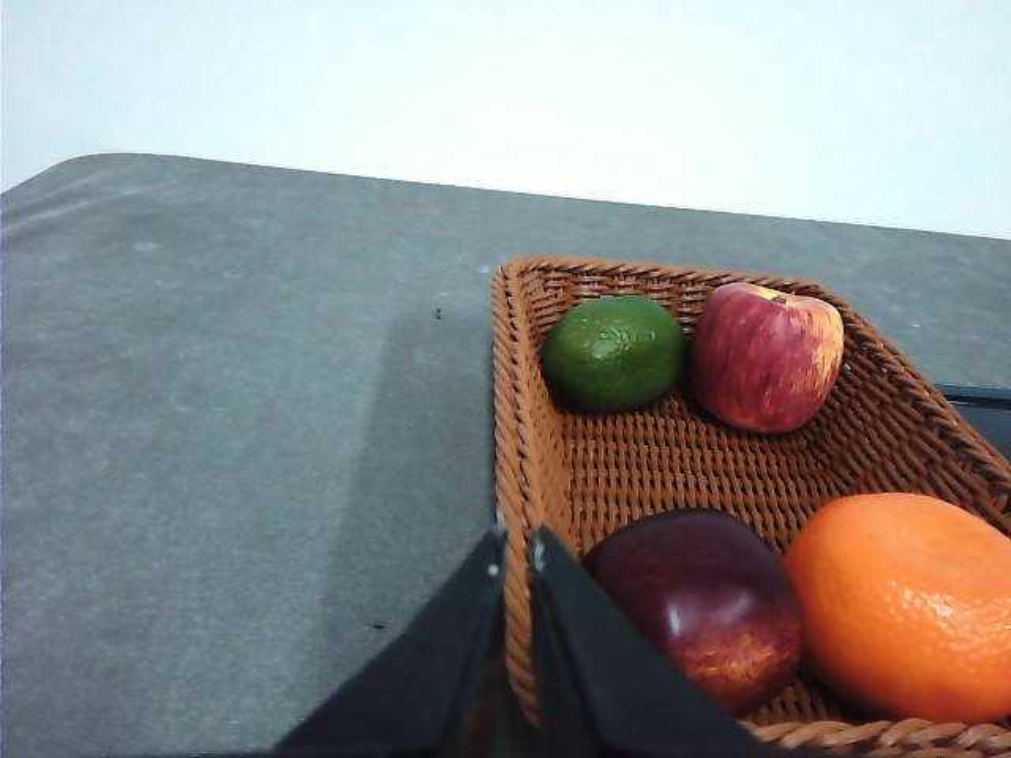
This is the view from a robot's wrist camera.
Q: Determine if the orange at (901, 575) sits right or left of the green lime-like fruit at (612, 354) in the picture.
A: Right.
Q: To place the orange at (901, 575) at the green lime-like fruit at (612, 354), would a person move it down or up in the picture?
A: Up.
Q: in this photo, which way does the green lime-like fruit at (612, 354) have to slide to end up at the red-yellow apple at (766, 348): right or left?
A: Right.
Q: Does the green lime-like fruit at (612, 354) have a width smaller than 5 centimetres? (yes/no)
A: No.
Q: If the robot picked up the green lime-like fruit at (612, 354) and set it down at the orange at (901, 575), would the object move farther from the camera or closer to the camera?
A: Closer.
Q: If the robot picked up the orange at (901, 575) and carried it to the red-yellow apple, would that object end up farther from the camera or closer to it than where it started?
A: Farther.
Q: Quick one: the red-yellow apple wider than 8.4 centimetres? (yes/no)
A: No.
